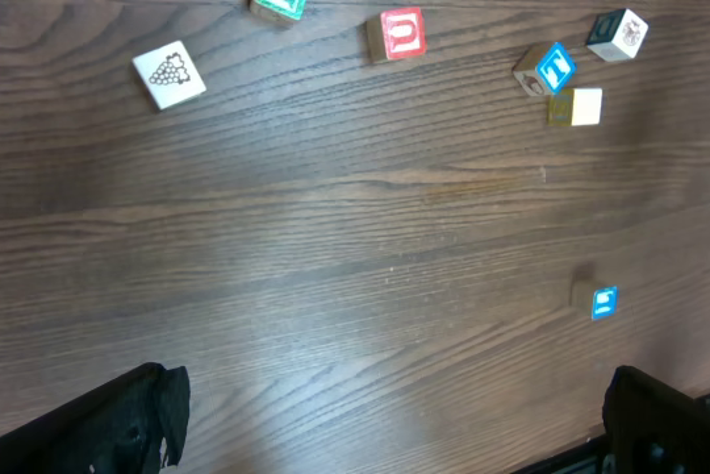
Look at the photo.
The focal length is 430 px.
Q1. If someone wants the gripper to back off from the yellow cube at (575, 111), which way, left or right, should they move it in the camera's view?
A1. left

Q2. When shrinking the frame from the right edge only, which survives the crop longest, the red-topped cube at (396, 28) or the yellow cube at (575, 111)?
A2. the red-topped cube

